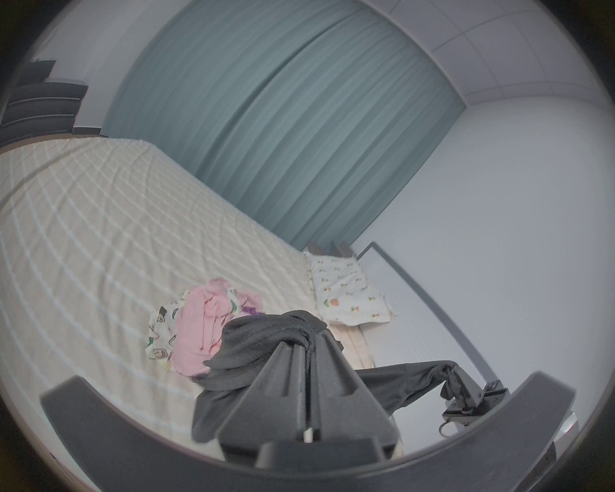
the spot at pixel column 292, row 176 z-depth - 139.6 cm.
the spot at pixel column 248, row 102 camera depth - 110.3 cm.
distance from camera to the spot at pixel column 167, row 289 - 37.6 cm.
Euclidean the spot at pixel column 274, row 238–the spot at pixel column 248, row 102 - 121.5 cm.
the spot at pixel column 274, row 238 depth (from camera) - 120.8 cm.
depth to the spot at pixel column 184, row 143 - 116.6 cm.
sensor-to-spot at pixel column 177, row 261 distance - 47.2 cm.
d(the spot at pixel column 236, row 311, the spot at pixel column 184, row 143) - 164.4 cm.
